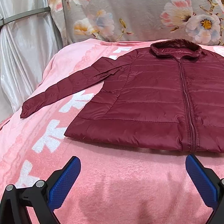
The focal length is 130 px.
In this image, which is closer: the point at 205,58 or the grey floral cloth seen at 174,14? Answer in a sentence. Depth-wise, of the point at 205,58 and the grey floral cloth seen at 174,14, the nearer is the point at 205,58.
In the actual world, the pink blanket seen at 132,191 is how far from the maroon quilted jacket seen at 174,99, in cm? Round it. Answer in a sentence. Between the pink blanket seen at 132,191 and the maroon quilted jacket seen at 174,99, the distance is 22 centimetres.
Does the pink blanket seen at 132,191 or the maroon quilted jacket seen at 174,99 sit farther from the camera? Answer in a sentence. Of the two, the pink blanket seen at 132,191 and the maroon quilted jacket seen at 174,99, the farther is the maroon quilted jacket.
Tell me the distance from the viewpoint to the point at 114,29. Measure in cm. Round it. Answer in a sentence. The estimated depth of the point at 114,29 from the camera is 69 centimetres.
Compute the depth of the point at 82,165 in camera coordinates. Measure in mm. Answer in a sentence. The distance between the lens and the point at 82,165 is 236 millimetres.
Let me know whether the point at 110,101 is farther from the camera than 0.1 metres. Yes
